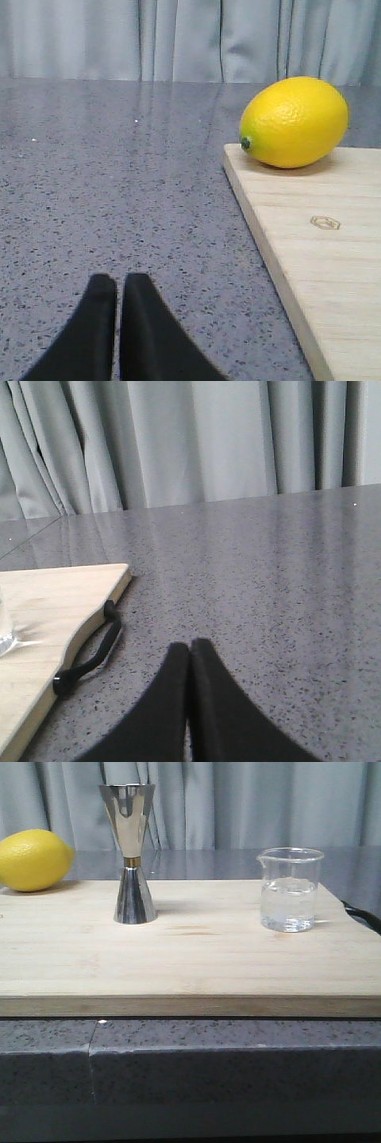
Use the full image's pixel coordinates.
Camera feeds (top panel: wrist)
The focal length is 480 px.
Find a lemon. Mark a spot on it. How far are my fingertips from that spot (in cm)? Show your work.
Where the fingertips would meet: at (118, 307), depth: about 11.6 cm
Lemon: at (294, 122), depth: about 33.8 cm
Forward = object depth - fingertip depth = 33.8 - 11.6 = 22.2 cm
Right of the fingertips: about 12.2 cm
Down from the fingertips: about -6.7 cm
Distance = sqrt(forward^2 + right^2 + down^2) = sqrt(22.2^2 + 12.2^2 + (-6.7)^2) = 26.2 cm
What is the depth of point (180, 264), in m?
0.276
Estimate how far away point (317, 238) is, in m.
0.273
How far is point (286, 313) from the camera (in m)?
0.231
